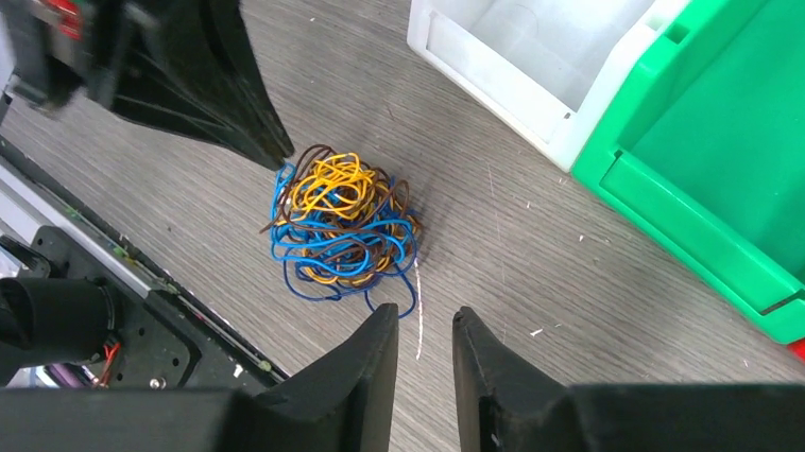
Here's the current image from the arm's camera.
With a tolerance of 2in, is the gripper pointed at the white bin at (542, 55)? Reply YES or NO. NO
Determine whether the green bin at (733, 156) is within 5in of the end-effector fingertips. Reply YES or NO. NO
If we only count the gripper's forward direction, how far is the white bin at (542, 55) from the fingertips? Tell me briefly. The approach depth from the fingertips to the white bin at (542, 55) is about 7.0in.
